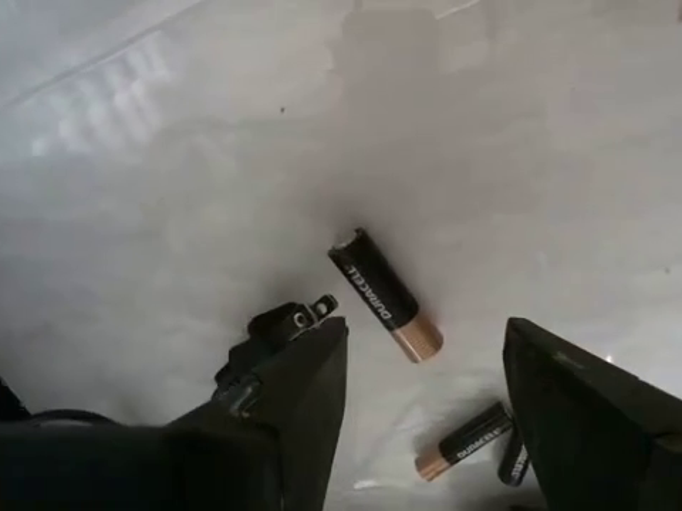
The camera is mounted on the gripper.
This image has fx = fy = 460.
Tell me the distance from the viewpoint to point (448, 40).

Around 13.4 centimeters.

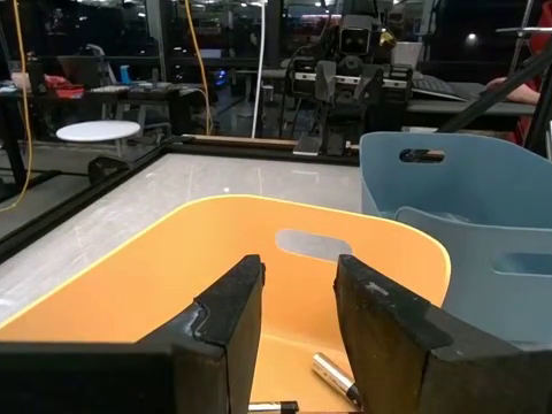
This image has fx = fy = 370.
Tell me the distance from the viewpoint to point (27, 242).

Around 46.6 centimeters.

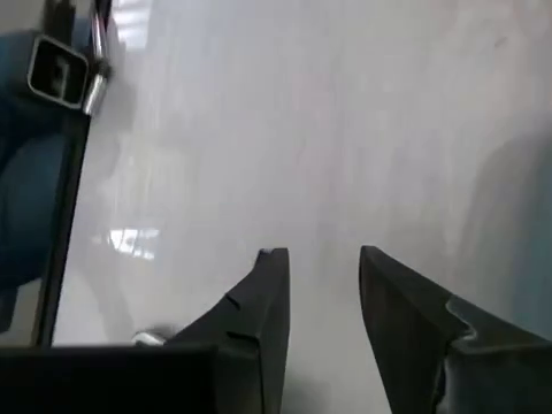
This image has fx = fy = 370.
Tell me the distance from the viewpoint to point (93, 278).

Around 29.8 centimeters.

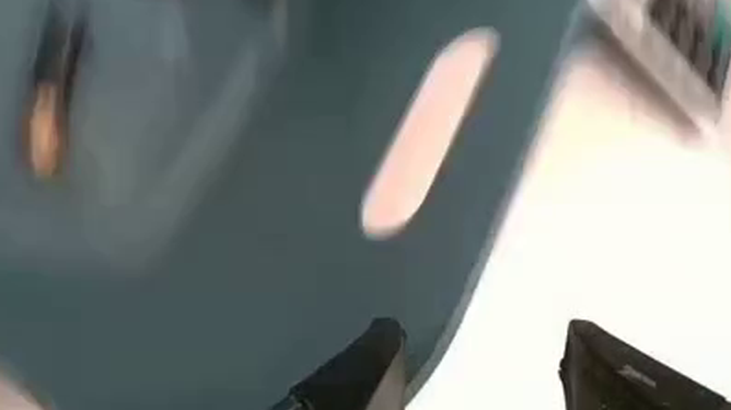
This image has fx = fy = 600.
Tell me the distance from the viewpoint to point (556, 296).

Around 25.5 centimeters.

